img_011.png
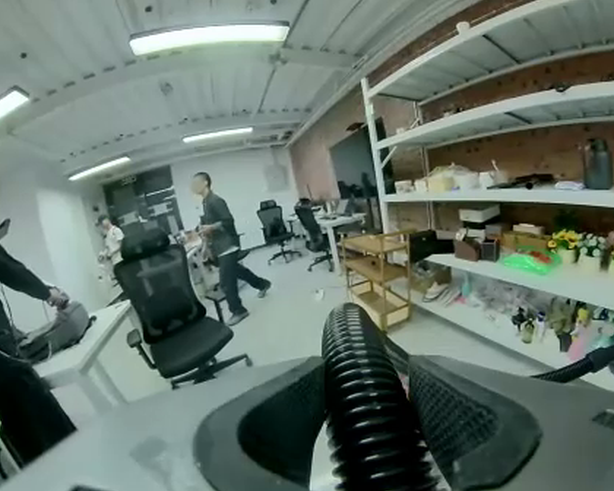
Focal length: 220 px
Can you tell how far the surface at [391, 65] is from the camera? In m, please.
Close to 1.88 m.
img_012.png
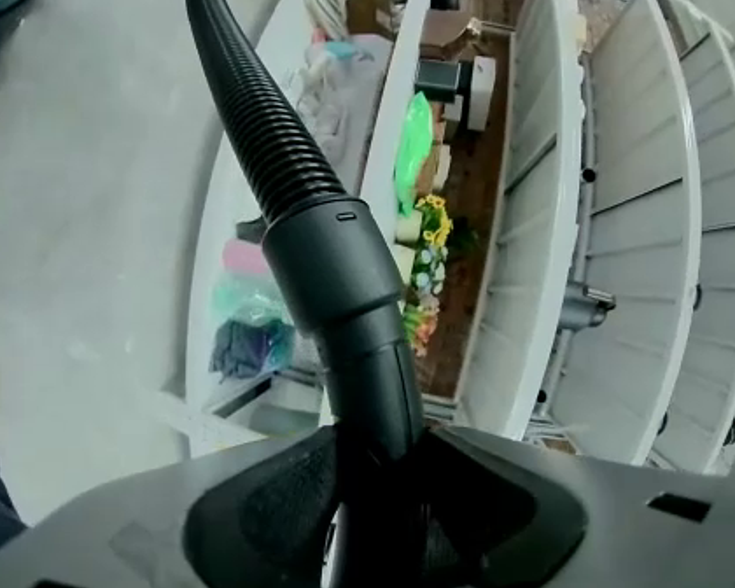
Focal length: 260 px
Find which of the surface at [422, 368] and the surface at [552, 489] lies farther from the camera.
My answer is the surface at [422, 368].
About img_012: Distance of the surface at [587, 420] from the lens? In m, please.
It's roughly 0.74 m from the lens.
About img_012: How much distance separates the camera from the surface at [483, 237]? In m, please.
Maybe 1.11 m.
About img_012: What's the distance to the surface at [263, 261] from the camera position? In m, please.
Roughly 0.68 m from the viewpoint.
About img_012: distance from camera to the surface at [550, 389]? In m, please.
0.99 m from the camera.
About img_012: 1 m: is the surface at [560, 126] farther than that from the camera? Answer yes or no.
No.
